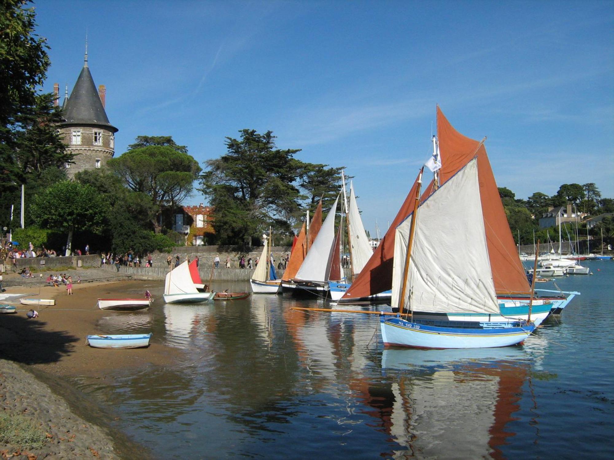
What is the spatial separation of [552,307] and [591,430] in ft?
48.2

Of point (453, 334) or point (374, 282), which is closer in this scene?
point (453, 334)

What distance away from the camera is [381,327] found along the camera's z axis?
63.5 feet

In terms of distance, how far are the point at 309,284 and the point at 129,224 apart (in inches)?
1035

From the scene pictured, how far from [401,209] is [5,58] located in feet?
59.5

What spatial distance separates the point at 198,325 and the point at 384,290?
9377 mm

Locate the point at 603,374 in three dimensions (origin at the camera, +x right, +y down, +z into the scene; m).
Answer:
(9.47, 4.62, 16.62)

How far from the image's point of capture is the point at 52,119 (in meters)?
55.8

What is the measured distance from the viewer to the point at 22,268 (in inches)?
1593

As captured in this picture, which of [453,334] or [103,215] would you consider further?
[103,215]

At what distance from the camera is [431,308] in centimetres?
1952

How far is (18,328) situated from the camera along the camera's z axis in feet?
69.9

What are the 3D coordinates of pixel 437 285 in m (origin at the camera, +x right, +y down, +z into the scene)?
(4.86, 2.06, 19.34)

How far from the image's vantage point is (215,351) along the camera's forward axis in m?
19.6

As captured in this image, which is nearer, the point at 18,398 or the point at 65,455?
the point at 65,455

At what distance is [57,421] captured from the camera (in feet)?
32.9

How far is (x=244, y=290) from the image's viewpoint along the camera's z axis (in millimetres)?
46188

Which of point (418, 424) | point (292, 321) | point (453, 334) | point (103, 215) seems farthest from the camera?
point (103, 215)

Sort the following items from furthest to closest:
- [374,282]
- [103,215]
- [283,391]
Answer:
1. [103,215]
2. [374,282]
3. [283,391]

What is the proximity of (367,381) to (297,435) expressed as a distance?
4.74 meters

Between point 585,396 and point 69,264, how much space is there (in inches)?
1699

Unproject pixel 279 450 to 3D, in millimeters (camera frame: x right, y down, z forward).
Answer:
(-570, 4574, 10797)

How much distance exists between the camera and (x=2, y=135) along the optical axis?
123 ft
